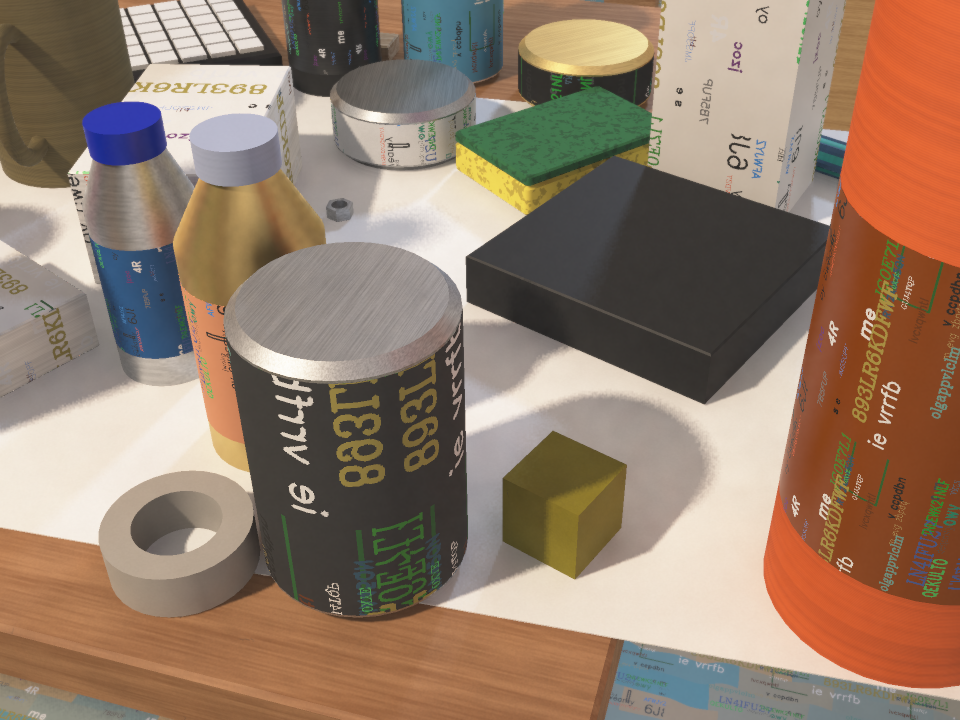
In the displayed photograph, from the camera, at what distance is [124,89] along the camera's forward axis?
25.18 inches

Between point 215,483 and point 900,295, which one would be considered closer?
point 900,295

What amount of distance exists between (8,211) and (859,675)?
49.0 centimetres

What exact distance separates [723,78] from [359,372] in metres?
0.31

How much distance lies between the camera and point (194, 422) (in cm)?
47.7

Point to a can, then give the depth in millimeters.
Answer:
(401, 113), 633 millimeters

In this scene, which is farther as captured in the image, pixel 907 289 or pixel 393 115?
pixel 393 115

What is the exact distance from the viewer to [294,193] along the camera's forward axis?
407 millimetres

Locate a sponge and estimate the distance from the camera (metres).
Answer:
(552, 145), 0.624 metres

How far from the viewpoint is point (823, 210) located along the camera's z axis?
61.3 centimetres

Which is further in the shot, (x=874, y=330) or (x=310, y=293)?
(x=310, y=293)

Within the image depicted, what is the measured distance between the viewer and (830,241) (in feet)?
1.06

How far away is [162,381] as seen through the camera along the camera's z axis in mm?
495

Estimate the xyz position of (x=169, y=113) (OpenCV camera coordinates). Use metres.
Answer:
(-0.156, -0.124, 0.574)

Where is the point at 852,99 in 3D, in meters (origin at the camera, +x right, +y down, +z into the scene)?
(0.675, -0.472, 2.071)

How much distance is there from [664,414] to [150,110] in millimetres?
242

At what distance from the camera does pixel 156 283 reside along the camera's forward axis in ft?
1.53

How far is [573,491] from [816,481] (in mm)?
85

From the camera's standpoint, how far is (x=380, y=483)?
35.3 centimetres
